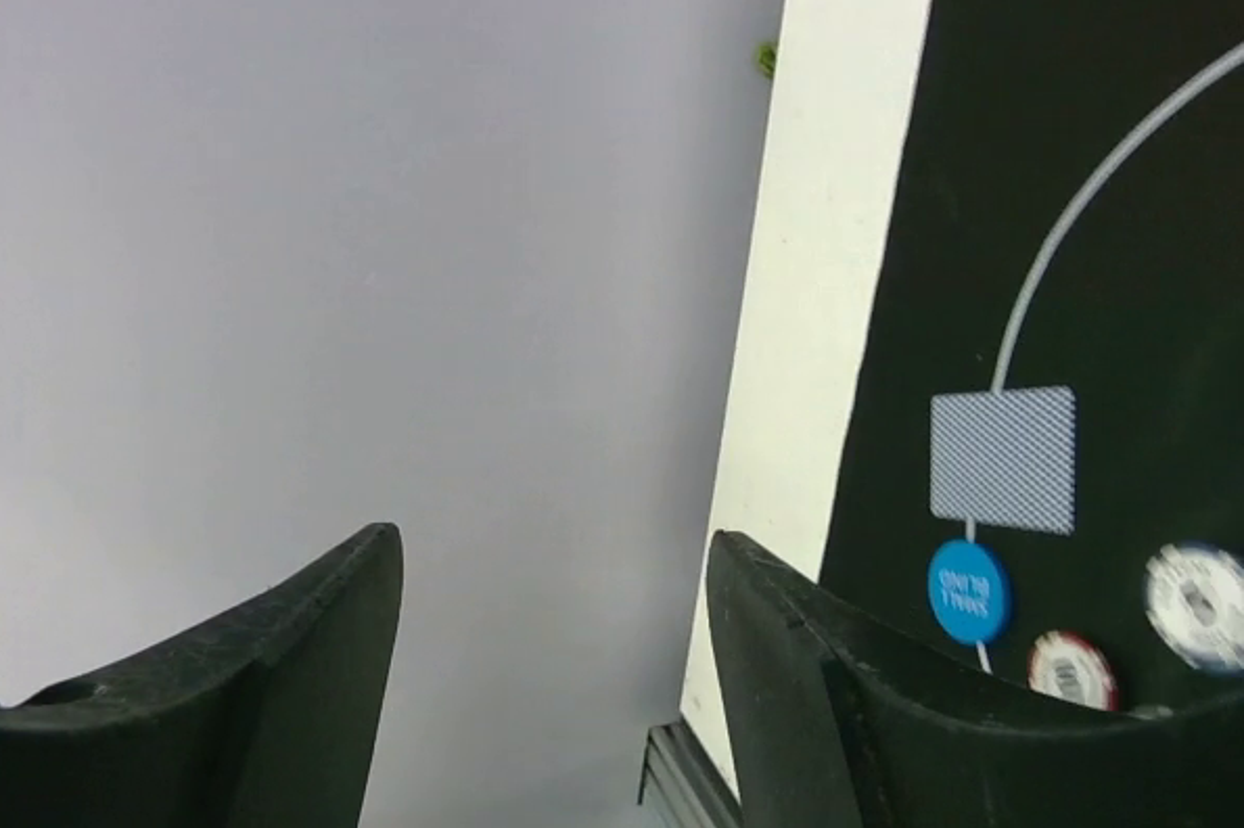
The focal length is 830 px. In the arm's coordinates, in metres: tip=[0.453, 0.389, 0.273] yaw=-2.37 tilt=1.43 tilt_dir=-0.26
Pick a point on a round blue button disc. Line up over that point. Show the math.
Round blue button disc: pixel (971, 590)
Going straight down, the gripper lands: right of the image
Offset right in the image ≈ -0.196 m
Offset up in the image ≈ -0.018 m
Image right, in the arm's axes = (cos(yaw), sin(yaw)) = (cos(-2.37), sin(-2.37)) = (-0.717, -0.697)
Image up, in the arm's axes = (-sin(yaw), cos(yaw)) = (0.697, -0.717)
Move = offset right * image right + offset up * image up = -0.196 * (-0.717, -0.697) + (-0.018) * (0.697, -0.717) = (0.128, 0.150) m
Target = tip + move = (0.453, 0.389) + (0.128, 0.150) = (0.581, 0.539) m
Distance to move = sqrt(0.128^2 + 0.150^2) = 0.197 m
Already lined up (within 0.02 m)? 0.197 >= 0.02, so no
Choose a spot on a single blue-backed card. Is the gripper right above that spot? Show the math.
Single blue-backed card: pixel (1002, 461)
Going straight down, the gripper lands: right of the image
Offset right in the image ≈ -0.173 m
Offset up in the image ≈ 0.044 m
Image right, in the arm's axes = (cos(yaw), sin(yaw)) = (cos(-2.37), sin(-2.37)) = (-0.717, -0.697)
Image up, in the arm's axes = (-sin(yaw), cos(yaw)) = (0.697, -0.717)
Move = offset right * image right + offset up * image up = -0.173 * (-0.717, -0.697) + 0.044 * (0.697, -0.717) = (0.155, 0.089) m
Target = tip + move = (0.453, 0.389) + (0.155, 0.089) = (0.608, 0.478) m
Distance to move = sqrt(0.155^2 + 0.089^2) = 0.179 m
Lined up (within 0.02 m)? 0.179 >= 0.02, so no
